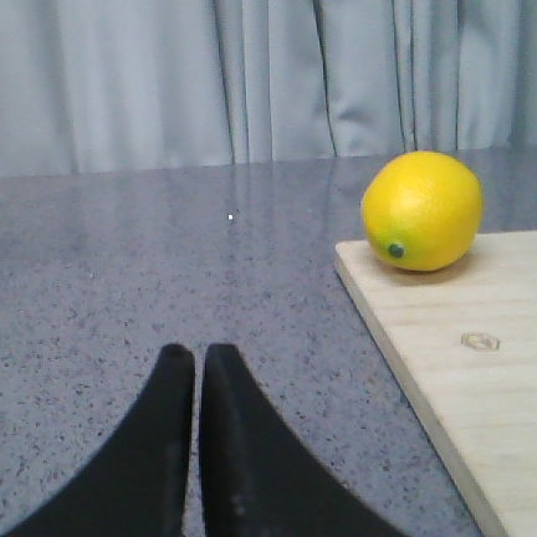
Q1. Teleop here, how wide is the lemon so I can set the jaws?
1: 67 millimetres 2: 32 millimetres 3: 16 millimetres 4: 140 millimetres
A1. 1

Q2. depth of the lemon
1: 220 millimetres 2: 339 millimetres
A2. 2

